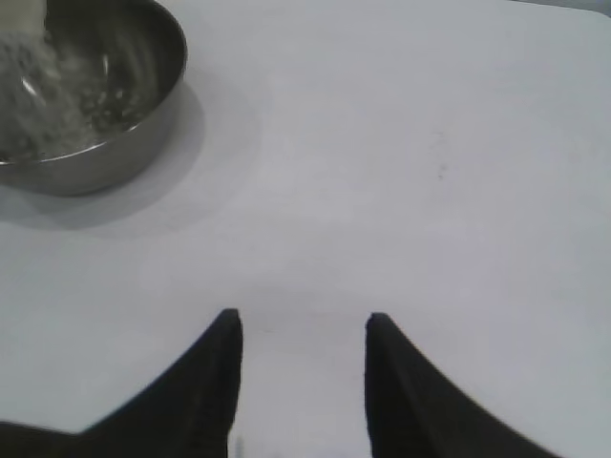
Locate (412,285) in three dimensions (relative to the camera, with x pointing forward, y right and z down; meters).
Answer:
(0.368, 0.078, 0.051)

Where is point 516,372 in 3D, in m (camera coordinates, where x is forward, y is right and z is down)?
(0.333, 0.140, 0.104)

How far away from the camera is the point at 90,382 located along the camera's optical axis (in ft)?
1.061

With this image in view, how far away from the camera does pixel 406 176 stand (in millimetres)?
427

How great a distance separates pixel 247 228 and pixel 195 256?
46 millimetres

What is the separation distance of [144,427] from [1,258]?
367 mm

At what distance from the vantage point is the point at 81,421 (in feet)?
1.017

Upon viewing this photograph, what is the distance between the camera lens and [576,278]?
1.228ft

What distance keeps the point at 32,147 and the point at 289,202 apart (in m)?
0.236

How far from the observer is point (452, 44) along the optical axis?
1.736 feet

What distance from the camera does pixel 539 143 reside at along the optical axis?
1.480 feet

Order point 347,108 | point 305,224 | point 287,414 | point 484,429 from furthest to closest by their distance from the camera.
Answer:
1. point 347,108
2. point 305,224
3. point 287,414
4. point 484,429

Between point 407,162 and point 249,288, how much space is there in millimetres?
181

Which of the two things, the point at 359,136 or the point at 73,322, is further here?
the point at 359,136

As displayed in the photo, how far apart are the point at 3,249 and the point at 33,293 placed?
5.0cm

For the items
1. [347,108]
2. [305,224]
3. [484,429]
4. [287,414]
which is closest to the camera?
[484,429]

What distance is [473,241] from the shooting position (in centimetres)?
39.0

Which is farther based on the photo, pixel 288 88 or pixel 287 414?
pixel 288 88

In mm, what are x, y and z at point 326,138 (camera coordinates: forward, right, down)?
(450, 16, -73)

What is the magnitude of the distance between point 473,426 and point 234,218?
336 millimetres

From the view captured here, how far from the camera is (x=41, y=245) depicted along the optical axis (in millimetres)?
381

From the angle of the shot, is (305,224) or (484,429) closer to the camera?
(484,429)

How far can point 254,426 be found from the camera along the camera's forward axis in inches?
12.20
